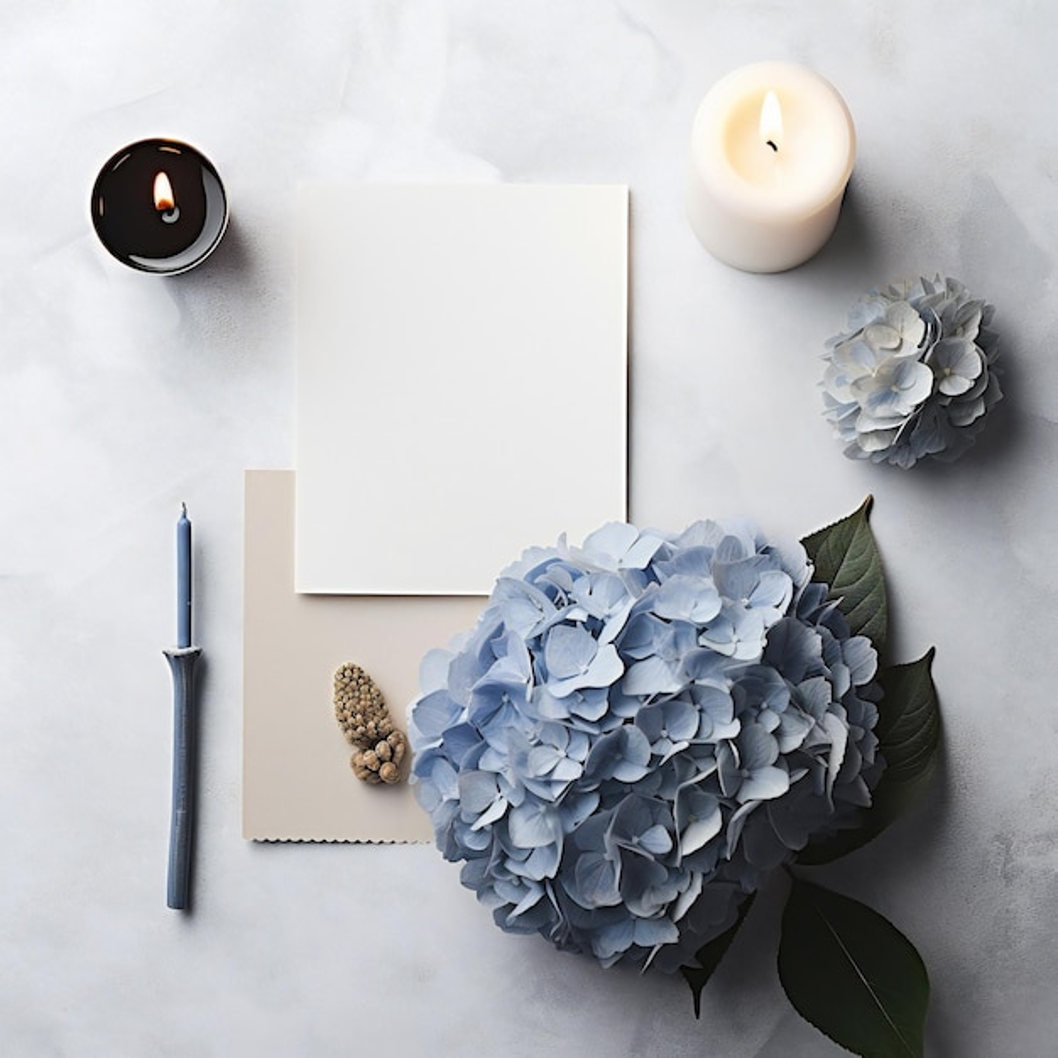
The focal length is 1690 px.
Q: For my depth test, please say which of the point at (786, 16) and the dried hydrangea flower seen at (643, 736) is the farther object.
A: The point at (786, 16) is the more distant one.
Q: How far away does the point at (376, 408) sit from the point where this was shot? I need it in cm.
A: Somewhere near 66.2 centimeters.
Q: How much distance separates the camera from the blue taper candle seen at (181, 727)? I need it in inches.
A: About 25.9 inches from the camera.
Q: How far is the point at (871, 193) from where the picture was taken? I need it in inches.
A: It's 26.4 inches away.
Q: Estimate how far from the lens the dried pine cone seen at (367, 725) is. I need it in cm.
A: Looks like 65.7 centimeters.
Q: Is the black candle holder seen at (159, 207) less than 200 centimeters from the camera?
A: yes
